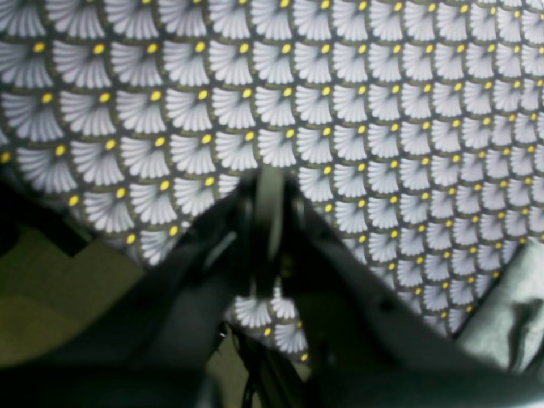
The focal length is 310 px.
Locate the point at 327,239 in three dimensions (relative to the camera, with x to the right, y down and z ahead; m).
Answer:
(0.015, 0.010, 0.084)

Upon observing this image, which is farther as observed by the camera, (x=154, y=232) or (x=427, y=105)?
(x=427, y=105)

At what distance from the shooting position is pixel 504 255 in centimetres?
28.2

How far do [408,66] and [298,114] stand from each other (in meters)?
0.094

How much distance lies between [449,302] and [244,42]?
26.4cm

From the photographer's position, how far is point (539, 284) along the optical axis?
0.852 feet

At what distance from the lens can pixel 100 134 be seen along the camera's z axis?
17.4 cm

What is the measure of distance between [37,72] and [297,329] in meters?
0.229

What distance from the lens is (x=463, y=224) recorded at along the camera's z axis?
0.264 metres

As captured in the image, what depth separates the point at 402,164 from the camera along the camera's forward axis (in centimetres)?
23.8

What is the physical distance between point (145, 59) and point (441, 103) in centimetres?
21.3

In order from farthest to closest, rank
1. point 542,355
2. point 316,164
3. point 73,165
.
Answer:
point 542,355 → point 316,164 → point 73,165

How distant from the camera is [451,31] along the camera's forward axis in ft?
0.771

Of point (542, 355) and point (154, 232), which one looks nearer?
point (154, 232)

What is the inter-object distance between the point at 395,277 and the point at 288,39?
0.193 meters

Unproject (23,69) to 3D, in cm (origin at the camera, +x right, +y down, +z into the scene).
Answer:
(-13.3, -7.2, 15.9)

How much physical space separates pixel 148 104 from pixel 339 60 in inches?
5.10

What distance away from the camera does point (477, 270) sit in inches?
10.83

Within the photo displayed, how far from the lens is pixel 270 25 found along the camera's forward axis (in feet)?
0.641

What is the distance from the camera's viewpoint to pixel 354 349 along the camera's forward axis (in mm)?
64

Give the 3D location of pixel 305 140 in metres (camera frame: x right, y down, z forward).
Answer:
(0.022, -0.044, 0.212)

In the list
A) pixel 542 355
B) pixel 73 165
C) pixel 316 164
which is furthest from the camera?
pixel 542 355
